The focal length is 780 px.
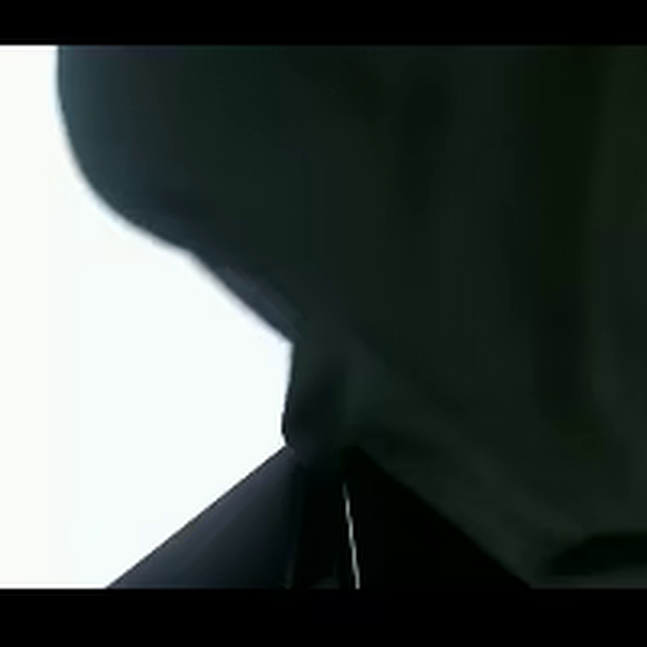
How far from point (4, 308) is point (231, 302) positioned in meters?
0.062

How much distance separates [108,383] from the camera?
0.654 ft

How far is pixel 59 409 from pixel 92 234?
0.045m

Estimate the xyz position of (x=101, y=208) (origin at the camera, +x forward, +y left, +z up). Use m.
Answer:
(0.183, 0.052, 0.027)

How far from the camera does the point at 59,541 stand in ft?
0.668

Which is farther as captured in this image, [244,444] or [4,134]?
[244,444]

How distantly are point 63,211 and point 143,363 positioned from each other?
47mm

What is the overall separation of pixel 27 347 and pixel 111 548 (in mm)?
67

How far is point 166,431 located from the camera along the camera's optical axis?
0.216 m

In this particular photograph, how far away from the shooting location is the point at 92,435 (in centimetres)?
20.1

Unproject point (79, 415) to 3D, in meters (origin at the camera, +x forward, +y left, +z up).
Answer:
(0.197, 0.062, -0.024)

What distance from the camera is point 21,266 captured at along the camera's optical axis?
174 mm

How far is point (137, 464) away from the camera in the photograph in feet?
0.698

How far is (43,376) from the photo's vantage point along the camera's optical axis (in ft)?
0.613

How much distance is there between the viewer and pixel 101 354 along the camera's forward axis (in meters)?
0.195

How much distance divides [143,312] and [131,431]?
0.034m

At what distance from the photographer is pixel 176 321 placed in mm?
206

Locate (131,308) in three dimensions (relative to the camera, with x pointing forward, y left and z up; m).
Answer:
(0.196, 0.049, 0.004)

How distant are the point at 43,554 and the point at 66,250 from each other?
0.082 meters
